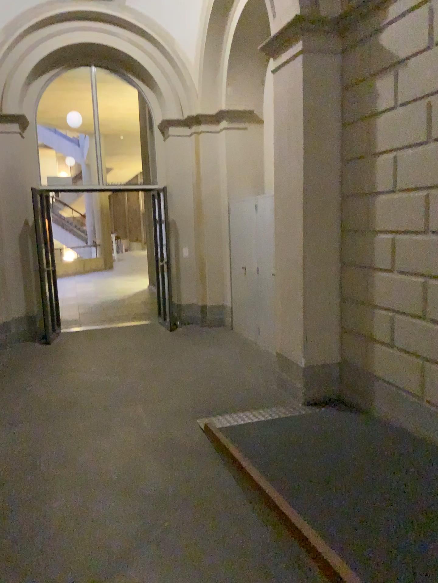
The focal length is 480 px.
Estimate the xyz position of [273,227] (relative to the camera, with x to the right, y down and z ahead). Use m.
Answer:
(0.48, -0.49, 4.17)

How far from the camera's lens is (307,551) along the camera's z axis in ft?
6.68

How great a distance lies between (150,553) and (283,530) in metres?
0.65

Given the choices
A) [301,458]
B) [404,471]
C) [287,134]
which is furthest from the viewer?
[287,134]

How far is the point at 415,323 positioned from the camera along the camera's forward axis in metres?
3.29

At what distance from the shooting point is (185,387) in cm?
460

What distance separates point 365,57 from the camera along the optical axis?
356cm

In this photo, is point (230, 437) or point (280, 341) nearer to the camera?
point (230, 437)

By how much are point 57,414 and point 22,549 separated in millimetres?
1703

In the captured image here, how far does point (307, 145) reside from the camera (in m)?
3.95

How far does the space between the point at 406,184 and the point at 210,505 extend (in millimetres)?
2371

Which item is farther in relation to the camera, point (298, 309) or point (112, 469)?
point (298, 309)

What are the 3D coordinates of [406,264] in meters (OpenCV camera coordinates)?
(1.28, -0.14, 3.30)

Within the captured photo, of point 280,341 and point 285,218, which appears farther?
point 280,341

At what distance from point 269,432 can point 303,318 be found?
1146 mm

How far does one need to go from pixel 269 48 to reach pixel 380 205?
1725mm

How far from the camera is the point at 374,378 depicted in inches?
148

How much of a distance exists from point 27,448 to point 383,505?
7.99ft

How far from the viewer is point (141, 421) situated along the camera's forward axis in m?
3.87

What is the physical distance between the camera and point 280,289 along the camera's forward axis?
14.0 feet

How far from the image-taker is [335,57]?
12.8ft

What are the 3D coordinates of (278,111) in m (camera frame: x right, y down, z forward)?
(0.50, -1.45, 4.04)

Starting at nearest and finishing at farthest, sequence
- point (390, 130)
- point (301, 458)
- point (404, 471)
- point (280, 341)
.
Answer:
1. point (404, 471)
2. point (301, 458)
3. point (390, 130)
4. point (280, 341)
